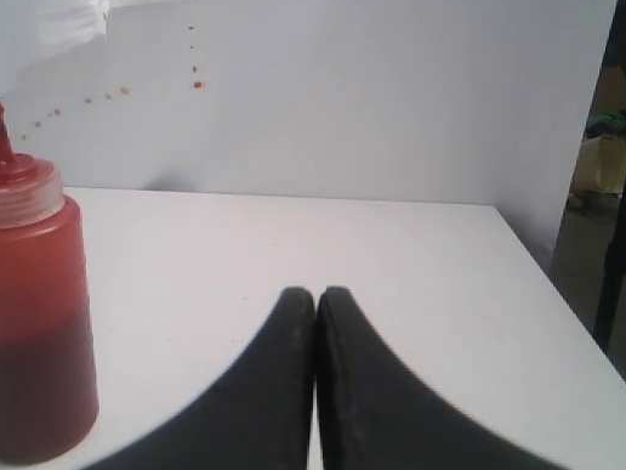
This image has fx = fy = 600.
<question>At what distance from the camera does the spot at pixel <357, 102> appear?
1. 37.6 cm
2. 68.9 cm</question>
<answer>2</answer>
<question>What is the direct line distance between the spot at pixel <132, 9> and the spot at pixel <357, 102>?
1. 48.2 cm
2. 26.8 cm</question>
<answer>2</answer>
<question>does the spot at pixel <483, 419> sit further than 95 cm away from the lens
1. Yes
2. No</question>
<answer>2</answer>
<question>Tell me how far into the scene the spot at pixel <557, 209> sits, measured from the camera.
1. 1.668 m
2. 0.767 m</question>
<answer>2</answer>
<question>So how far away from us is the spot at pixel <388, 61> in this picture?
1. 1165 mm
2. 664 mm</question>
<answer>2</answer>
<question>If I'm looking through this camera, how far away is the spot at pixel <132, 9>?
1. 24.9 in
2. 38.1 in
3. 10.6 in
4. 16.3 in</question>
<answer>1</answer>
